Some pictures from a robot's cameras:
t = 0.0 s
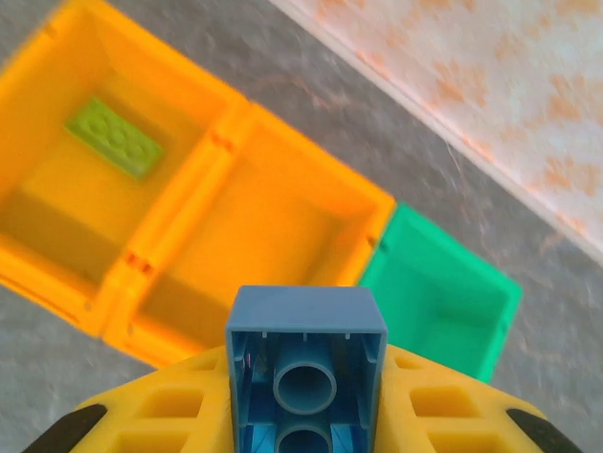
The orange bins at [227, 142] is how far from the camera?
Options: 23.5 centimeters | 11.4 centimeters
23.5 centimeters

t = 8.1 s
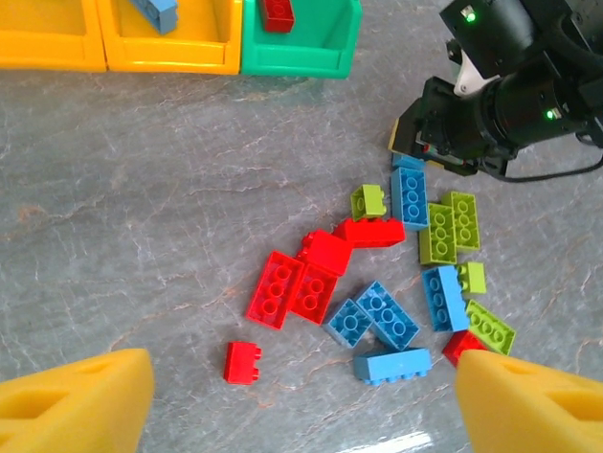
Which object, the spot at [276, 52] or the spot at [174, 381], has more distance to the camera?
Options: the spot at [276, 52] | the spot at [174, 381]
the spot at [276, 52]

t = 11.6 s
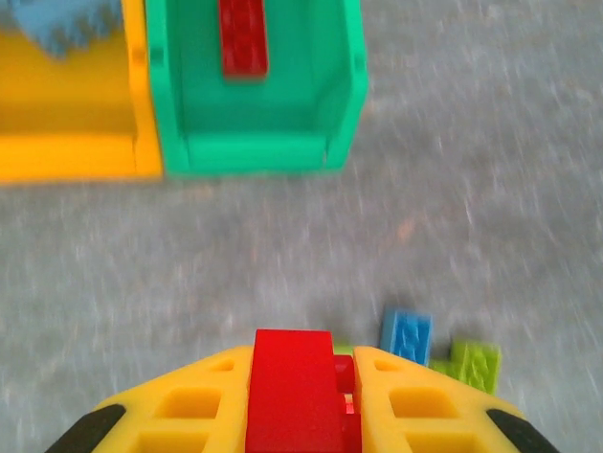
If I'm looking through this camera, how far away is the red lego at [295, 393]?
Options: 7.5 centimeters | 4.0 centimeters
7.5 centimeters

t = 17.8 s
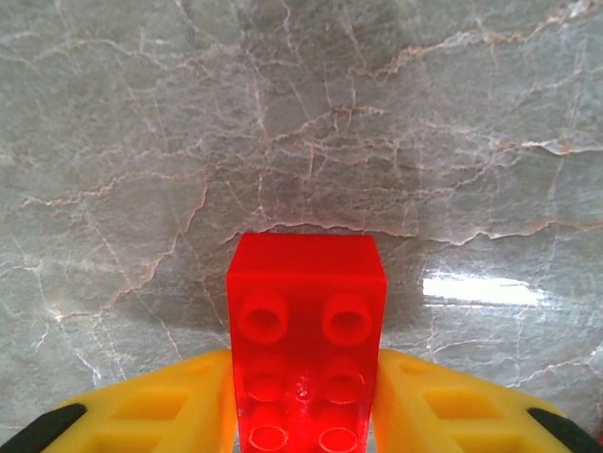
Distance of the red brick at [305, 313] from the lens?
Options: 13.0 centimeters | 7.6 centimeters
7.6 centimeters

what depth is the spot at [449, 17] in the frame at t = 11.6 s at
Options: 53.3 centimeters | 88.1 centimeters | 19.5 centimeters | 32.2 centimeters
32.2 centimeters

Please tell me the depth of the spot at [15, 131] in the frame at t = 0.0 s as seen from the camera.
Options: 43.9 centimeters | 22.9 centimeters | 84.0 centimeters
22.9 centimeters

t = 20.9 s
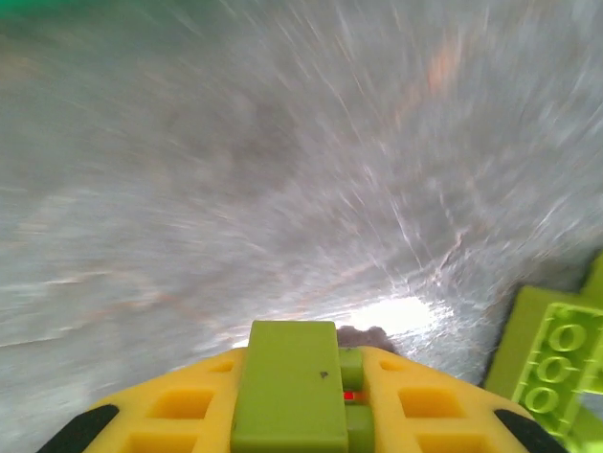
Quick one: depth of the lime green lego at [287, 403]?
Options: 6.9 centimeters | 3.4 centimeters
6.9 centimeters

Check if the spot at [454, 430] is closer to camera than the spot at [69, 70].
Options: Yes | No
Yes

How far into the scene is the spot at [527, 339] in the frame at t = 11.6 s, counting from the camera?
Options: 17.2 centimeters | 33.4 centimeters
33.4 centimeters

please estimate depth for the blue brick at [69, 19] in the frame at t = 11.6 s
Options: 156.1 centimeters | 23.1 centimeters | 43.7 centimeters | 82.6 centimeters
23.1 centimeters

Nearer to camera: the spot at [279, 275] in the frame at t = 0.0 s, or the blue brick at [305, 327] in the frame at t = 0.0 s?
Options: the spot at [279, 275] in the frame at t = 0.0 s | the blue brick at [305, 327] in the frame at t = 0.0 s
the blue brick at [305, 327] in the frame at t = 0.0 s

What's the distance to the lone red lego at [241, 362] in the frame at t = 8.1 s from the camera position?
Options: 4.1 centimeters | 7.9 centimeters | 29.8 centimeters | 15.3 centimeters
29.8 centimeters

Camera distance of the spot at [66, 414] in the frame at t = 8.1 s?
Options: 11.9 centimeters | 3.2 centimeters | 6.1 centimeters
6.1 centimeters

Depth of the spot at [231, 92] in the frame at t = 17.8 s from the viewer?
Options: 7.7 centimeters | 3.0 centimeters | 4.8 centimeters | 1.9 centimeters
7.7 centimeters

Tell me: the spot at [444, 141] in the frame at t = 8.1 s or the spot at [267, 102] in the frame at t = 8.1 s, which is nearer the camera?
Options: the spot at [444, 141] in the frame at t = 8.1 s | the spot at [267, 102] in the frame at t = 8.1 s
the spot at [444, 141] in the frame at t = 8.1 s

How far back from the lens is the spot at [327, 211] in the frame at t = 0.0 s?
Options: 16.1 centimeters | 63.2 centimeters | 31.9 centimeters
31.9 centimeters

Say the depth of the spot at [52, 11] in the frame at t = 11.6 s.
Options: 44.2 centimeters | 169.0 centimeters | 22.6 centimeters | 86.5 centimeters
22.6 centimeters

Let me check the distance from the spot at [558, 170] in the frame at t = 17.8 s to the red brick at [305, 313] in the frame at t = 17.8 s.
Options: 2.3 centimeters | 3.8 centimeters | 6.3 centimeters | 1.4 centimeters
6.3 centimeters

